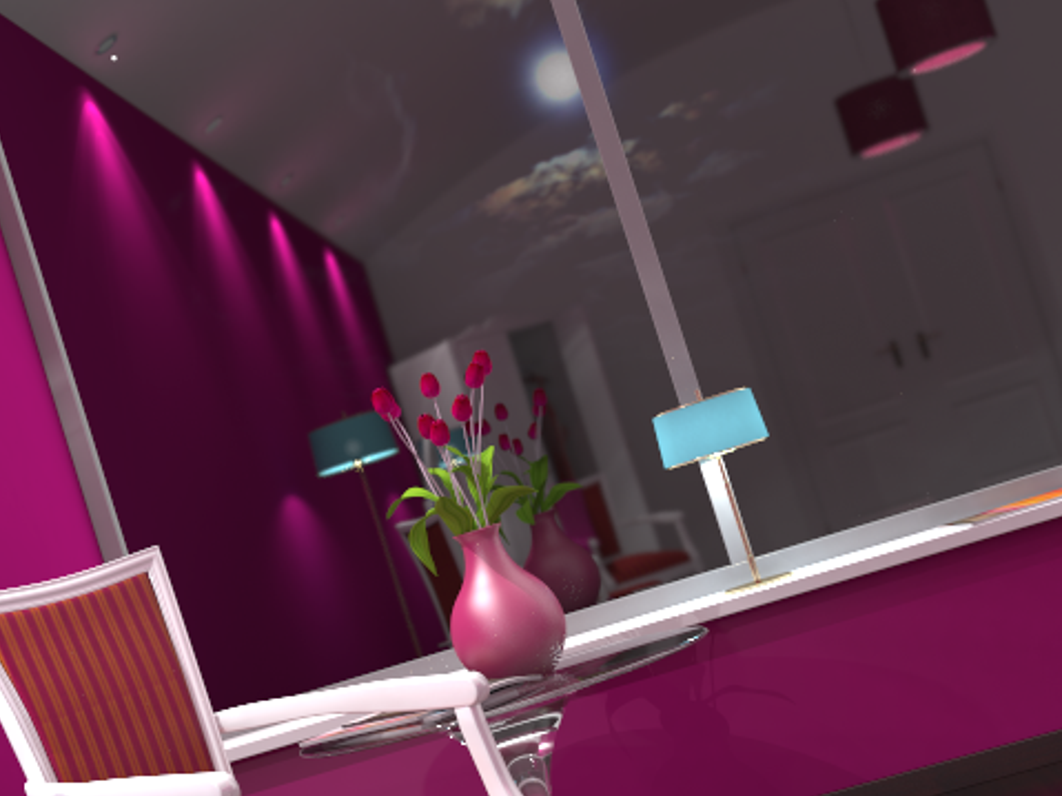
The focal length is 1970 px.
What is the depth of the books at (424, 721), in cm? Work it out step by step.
Endpoints: (300, 746), (519, 696)
Physical size ≈ 39.5 cm
Size in the image = √((519 - 300)² + (746 - 696)²) = 225 px
Depth = focal length · physical size / size in the image = 1970 · 39.5 / 225 = 345.8 cm
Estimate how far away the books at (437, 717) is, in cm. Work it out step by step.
Endpoints: (352, 726), (541, 675)
Physical size ≈ 34.6 cm
Size in the image = √((541 - 352)² + (726 - 675)²) = 196 px
Depth = focal length · physical size / size in the image = 1970 · 34.6 / 196 = 347.8 cm
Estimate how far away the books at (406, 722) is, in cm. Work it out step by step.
Endpoints: (301, 755), (526, 695)
Physical size ≈ 40.9 cm
Size in the image = √((526 - 301)² + (755 - 695)²) = 233 px
Depth = focal length · physical size / size in the image = 1970 · 40.9 / 233 = 345.8 cm
